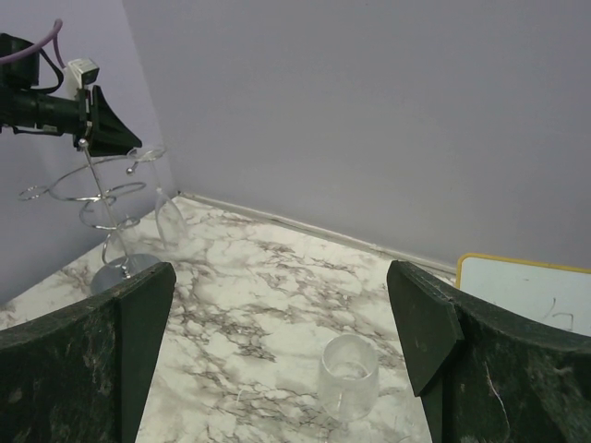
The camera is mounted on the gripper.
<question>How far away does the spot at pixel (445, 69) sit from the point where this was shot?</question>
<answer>Around 57.4 centimetres</answer>
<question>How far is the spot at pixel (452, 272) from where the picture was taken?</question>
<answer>Around 73.3 centimetres</answer>
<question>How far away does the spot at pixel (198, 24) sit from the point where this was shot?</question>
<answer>Around 76.0 centimetres</answer>
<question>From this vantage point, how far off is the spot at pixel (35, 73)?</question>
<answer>Around 52.9 centimetres</answer>
